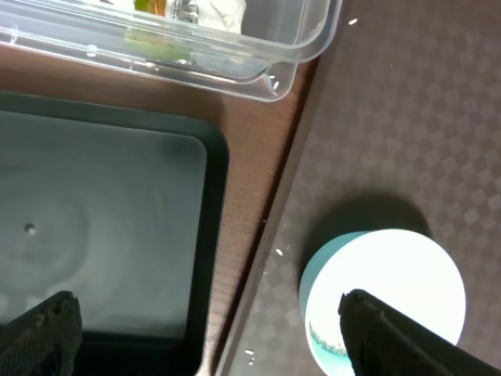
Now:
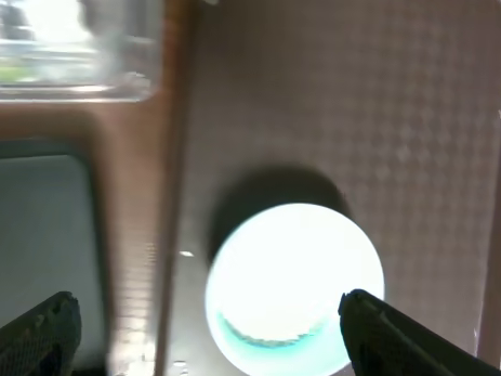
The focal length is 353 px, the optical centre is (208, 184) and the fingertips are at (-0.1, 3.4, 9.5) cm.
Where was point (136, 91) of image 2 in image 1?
[268, 92]
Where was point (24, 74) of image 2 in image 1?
[178, 55]
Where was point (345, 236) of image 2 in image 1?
[437, 264]
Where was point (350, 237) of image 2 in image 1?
[441, 266]
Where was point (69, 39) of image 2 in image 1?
[226, 31]
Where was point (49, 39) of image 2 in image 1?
[209, 27]
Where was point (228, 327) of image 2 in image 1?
[310, 329]
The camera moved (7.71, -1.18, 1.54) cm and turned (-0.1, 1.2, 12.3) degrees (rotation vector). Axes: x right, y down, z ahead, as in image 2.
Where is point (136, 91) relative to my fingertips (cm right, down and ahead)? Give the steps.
In image 1: (268, 92)
Lens distortion: small
Without the rotation = (268, 92) rotated by (0.1, -1.2, -12.3) degrees = (240, 82)
Disparity in x = 240 - 136 = 104 px
Pixels from centre = 240 - 208 = 32 px
Depth = (focal length * move right - pixels from centre * move ahead) / disparity = (353 * 7.71 - 32 * 1.54) / 104 = (2721.63 - 49.28) / 104 = 2672.35 / 104 = 25.7 cm
Right of the camera = (x - centre x) * depth / focal length = (136 - 208) * 25.7 / 353 = -5.2 cm
Down from the camera = (y - centre y) * depth / focal length = (91 - 184) * 25.7 / 353 = -6.8 cm
Offset = (right, down, depth) - fingertips = (-5.2, -6.8, 25.7) - (-0.1, 3.4, 9.5) = (-5.1, -10.2, 16.2) cm
Would closing now pinch that exact spot? no
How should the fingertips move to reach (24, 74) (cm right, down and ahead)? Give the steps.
In image 1: (178, 55)
Lens distortion: small
Without the rotation = (178, 55) rotated by (0.1, -1.2, -12.3) degrees = (144, 64)
Disparity in x = 144 - 24 = 120 px
Pixels from centre = 144 - 208 = -64 px
Depth = (focal length * move right - pixels from centre * move ahead) / disparity = (353 * 7.71 - (-64) * 1.54) / 120 = (2721.63 - (-98.56)) / 120 = 2820.19 / 120 = 23.5 cm
Right of the camera ≈ -12.4 cm
Down from the camera ≈ -7.4 cm
Offset = (right, down, depth) - fingertips = (-12.4, -7.4, 23.5) - (-0.1, 3.4, 9.5) = (-12.3, -10.8, 14.0) cm
Would closing now pinch that exact spot? no
